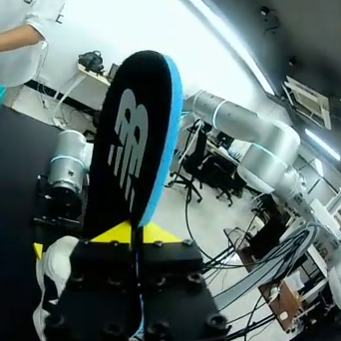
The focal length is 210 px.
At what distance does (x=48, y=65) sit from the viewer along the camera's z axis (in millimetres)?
2518

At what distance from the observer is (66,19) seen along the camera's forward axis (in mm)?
2192

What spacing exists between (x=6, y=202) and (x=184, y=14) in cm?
377.5

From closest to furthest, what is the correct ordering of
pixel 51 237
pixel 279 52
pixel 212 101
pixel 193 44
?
pixel 51 237 → pixel 212 101 → pixel 193 44 → pixel 279 52

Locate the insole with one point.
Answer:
[135,146]

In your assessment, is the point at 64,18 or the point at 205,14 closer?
the point at 64,18

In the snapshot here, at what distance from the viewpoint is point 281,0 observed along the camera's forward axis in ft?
7.50

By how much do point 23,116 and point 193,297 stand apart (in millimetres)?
947

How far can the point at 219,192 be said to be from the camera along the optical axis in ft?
15.60

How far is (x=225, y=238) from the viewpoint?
3.21 metres

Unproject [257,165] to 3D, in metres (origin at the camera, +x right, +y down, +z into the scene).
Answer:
(0.221, -0.009, 0.498)

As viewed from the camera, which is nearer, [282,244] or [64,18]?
[282,244]

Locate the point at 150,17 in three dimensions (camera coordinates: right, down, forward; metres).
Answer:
(-0.215, -2.440, 2.723)

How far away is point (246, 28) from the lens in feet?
10.44

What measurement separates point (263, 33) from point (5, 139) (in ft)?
15.26

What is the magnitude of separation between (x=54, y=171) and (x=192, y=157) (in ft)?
9.18

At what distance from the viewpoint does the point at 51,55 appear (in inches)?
96.12

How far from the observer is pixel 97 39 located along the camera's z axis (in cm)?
260.9
